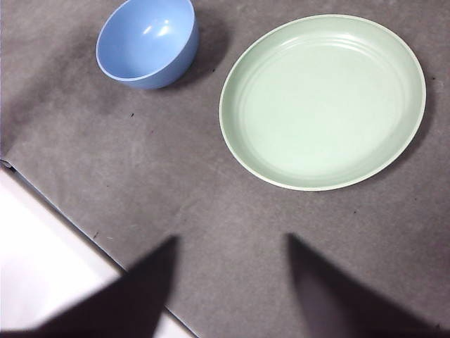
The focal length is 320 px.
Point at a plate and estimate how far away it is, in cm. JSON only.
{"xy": [323, 101], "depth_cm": 34.2}
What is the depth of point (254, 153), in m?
0.341
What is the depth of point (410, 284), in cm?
26.4
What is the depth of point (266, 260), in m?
0.306
